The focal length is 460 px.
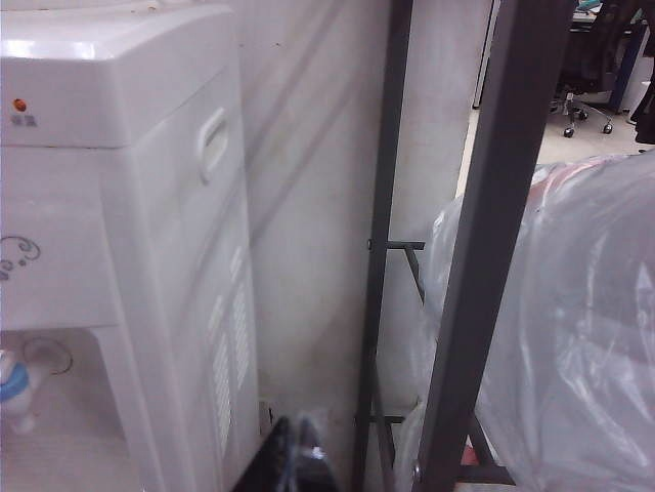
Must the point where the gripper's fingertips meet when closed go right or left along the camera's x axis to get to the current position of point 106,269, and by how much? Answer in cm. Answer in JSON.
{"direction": "left", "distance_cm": 10.8}

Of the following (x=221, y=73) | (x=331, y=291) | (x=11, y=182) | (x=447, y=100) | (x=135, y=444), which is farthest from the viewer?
(x=331, y=291)

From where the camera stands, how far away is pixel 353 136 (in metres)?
0.503

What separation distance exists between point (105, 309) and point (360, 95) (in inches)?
12.92

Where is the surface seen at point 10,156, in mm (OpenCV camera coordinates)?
(-145, -39, 209)

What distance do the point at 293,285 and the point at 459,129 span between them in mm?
276

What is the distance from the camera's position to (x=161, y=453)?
325 millimetres

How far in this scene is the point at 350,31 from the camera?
0.439 meters

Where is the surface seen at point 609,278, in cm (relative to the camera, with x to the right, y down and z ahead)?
(19.5, 2.4, 33.0)

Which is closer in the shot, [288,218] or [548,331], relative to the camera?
[548,331]

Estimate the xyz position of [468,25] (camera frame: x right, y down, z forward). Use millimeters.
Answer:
(126, -206, 439)

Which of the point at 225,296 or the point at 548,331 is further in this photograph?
the point at 225,296

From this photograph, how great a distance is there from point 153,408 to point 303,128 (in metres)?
0.312

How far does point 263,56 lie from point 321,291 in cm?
29.4

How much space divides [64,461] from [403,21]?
0.474 m

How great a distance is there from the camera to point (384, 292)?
0.598m

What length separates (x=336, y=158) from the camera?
51.5 cm

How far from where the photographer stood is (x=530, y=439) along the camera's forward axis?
1.099 ft

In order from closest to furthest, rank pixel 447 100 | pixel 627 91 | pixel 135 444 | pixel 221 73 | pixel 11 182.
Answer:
pixel 11 182
pixel 135 444
pixel 221 73
pixel 447 100
pixel 627 91

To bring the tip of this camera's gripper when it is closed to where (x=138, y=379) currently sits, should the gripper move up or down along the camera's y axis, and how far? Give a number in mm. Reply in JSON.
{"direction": "down", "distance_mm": 45}

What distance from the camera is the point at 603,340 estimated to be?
0.322 metres

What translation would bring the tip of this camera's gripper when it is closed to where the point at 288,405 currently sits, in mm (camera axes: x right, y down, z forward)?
(-61, 209, 620)

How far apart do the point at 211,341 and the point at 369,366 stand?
1.055ft

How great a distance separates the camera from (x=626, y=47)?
280.6 centimetres

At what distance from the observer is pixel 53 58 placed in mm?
191

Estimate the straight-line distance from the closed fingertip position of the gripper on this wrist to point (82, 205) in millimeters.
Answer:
178
